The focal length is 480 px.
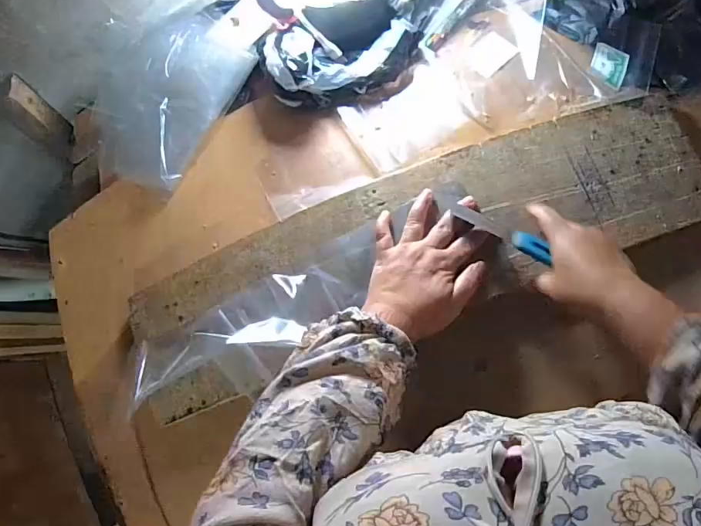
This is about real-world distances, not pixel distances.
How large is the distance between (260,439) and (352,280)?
0.210 meters

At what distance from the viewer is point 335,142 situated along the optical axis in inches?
22.30

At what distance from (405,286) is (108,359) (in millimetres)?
410

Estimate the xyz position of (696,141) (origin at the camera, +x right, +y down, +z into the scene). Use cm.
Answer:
(41.6, -17.1, 46.5)

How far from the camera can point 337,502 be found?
0.796ft

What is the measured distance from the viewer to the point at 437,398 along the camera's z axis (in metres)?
0.493

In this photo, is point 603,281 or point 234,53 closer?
point 603,281

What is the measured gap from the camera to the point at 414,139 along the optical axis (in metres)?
0.532

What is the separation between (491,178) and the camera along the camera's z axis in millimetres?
476

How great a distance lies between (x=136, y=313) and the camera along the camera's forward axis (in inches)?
21.52

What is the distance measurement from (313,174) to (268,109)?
0.387 feet

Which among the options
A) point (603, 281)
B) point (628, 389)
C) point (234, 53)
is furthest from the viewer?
point (234, 53)

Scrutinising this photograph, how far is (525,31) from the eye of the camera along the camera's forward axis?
50.6cm

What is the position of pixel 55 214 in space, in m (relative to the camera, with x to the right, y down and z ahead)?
(-0.716, -0.141, 0.985)

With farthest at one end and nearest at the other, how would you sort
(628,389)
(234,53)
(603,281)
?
(234,53)
(628,389)
(603,281)

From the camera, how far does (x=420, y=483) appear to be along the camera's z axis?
0.223 metres

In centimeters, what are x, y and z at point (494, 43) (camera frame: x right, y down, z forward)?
(16.9, -28.6, 54.1)

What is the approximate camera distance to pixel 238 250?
0.527 meters

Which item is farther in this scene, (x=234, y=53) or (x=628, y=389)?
(x=234, y=53)

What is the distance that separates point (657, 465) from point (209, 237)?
51.5 cm

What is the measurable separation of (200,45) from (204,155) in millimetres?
161

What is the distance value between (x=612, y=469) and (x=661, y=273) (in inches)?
14.24
